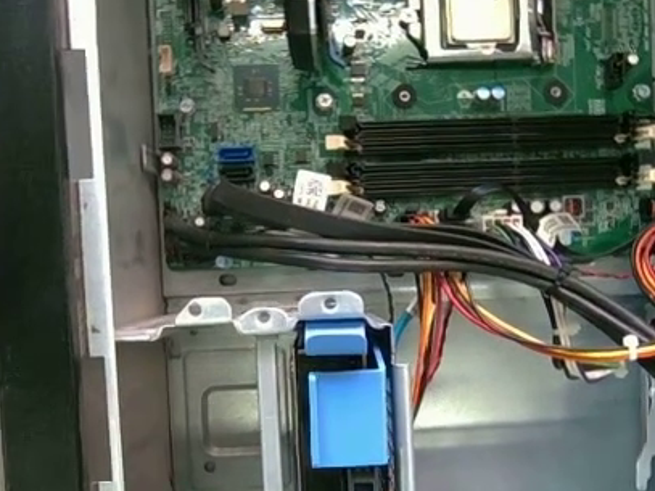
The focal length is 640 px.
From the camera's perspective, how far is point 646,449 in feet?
0.881

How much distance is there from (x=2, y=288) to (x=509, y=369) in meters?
0.254

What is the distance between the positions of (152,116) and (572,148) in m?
0.204

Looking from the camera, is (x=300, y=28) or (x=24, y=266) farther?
(x=300, y=28)

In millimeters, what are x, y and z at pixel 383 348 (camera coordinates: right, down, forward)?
(16, 30, 181)

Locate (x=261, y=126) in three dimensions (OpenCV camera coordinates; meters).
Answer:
(-0.032, -0.057, 0.316)

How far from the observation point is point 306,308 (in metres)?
0.171

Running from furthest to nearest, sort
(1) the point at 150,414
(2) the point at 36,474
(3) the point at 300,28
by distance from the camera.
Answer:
(1) the point at 150,414 → (3) the point at 300,28 → (2) the point at 36,474

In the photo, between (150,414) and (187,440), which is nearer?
(150,414)

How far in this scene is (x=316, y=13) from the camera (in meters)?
0.257

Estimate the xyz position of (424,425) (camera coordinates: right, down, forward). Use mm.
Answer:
(51, 95, 326)

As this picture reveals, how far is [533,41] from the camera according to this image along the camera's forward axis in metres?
0.316

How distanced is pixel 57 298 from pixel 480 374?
0.235m

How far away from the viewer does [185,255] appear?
1.008 ft

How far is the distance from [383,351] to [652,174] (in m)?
0.192

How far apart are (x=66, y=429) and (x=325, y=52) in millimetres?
218

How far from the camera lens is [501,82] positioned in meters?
0.320

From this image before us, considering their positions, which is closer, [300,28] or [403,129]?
[300,28]

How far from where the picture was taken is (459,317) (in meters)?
0.331

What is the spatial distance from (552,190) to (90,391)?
238 mm

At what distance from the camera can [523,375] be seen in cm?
33.0

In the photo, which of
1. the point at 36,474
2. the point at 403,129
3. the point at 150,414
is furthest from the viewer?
the point at 403,129

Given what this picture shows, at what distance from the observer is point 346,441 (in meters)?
0.169
